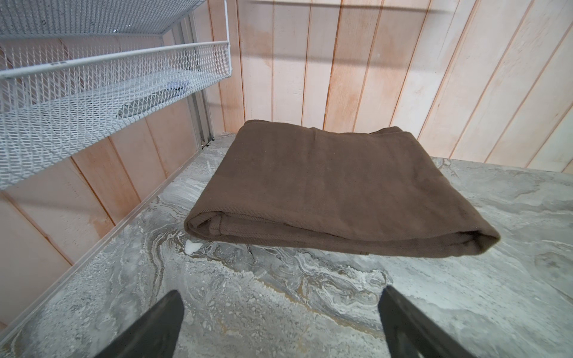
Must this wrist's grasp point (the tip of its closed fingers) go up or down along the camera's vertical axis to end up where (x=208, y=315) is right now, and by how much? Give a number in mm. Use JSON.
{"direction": "down", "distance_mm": 62}

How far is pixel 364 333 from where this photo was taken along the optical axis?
0.579 feet

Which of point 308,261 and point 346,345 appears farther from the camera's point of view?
point 308,261

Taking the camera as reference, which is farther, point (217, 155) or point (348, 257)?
point (217, 155)

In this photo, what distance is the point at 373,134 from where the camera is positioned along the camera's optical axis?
373 mm

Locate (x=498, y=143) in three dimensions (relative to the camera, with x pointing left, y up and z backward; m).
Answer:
(-0.444, 0.078, -0.408)

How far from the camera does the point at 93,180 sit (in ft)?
0.92

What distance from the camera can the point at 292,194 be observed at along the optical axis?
27.8cm

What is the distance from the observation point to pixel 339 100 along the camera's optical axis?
1.389 feet

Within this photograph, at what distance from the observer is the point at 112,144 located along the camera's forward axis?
302 millimetres

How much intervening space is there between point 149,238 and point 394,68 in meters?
0.48

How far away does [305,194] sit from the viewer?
11.05 inches

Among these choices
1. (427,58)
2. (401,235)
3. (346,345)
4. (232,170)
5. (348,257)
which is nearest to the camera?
(346,345)

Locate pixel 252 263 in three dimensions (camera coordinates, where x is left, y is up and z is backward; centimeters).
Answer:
(3.1, -8.4, -22.8)

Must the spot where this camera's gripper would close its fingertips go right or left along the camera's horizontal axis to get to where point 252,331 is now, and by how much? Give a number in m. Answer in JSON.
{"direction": "left", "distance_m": 0.024}

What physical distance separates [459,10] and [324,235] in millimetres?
408

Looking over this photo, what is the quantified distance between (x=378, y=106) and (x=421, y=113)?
0.275ft

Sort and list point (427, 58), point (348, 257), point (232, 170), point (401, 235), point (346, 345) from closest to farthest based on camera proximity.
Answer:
point (346, 345) < point (401, 235) < point (348, 257) < point (232, 170) < point (427, 58)

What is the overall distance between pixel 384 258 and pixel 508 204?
248mm

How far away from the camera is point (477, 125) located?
15.70 inches

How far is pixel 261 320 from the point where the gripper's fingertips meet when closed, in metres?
0.11

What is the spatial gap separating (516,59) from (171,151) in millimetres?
647

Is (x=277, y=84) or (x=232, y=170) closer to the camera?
(x=232, y=170)

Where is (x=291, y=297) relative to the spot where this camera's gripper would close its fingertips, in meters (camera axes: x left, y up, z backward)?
(-0.012, -0.054, -0.105)

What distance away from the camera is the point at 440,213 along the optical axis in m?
0.22

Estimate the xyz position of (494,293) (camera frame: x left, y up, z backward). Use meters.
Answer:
(-0.220, -0.105, -0.206)

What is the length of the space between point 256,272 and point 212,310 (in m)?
0.05
